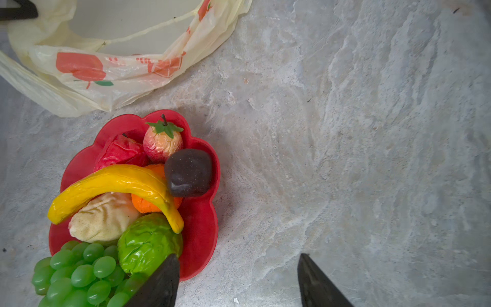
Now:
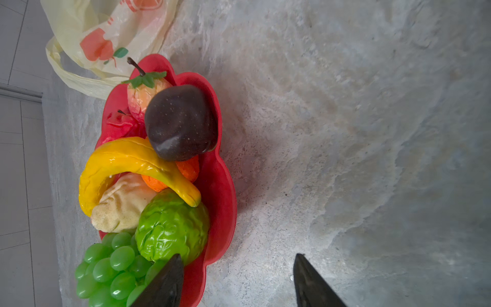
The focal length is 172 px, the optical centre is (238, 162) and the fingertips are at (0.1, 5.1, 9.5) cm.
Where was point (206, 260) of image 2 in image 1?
[181, 277]
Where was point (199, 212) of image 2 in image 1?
[178, 238]
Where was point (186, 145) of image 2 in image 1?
[193, 191]
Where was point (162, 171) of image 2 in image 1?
[165, 202]
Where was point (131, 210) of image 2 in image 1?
[114, 224]
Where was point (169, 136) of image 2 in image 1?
[185, 182]
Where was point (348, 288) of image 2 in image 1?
out of view
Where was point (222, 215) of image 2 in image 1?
[194, 244]
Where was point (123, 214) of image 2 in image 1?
[107, 226]
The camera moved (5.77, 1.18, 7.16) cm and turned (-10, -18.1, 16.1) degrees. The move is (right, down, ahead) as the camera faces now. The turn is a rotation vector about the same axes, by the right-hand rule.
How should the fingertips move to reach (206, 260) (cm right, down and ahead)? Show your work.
Same point in image 1: (181, 277)
Lens distortion: small
With the camera's turn undone = (181, 277) rotated by (10, 18.1, -16.1) degrees = (265, 238)
Shift in x = 265 - 206 = 59 px
Pixels from centre = 265 - 238 = 27 px
Depth = (focal length × move right - pixels from centre × move ahead) / shift = (172 × 5.77 - 27 × 7.16) / 59 = (992.44 - 193.32) / 59 = 799.12 / 59 = 13.5 cm
Right of the camera ≈ -2.5 cm
Down from the camera ≈ 7.1 cm
Offset = (right, down, depth) - fingertips = (-2.5, 7.1, 13.5) - (0.1, 5.1, 9.5) = (-2.6, 2.0, 4.0) cm
Between the fingers? no
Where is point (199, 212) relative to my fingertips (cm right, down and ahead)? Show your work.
Same point in image 1: (178, 238)
Lens distortion: small
With the camera's turn undone = (178, 238) rotated by (10, 18.1, -16.1) degrees = (253, 207)
Shift in x = 253 - 199 = 54 px
Pixels from centre = 253 - 238 = 15 px
Depth = (focal length × move right - pixels from centre × move ahead) / shift = (172 × 5.77 - 15 × 7.16) / 54 = (992.44 - 107.4) / 54 = 885.04 / 54 = 16.4 cm
Right of the camera ≈ -3.6 cm
Down from the camera ≈ 4.4 cm
Offset = (right, down, depth) - fingertips = (-3.6, 4.4, 16.4) - (0.1, 5.1, 9.5) = (-3.7, -0.7, 6.9) cm
Between the fingers? no
